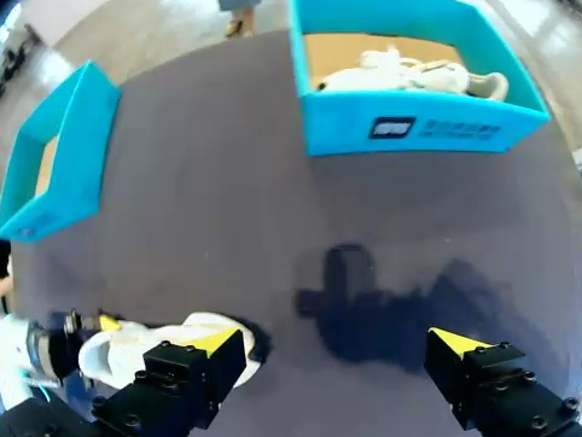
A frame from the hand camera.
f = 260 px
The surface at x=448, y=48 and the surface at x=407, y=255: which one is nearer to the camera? The surface at x=407, y=255.
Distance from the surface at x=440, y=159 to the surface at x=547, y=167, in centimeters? 30.2cm.
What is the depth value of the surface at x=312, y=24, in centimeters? 39.6cm.
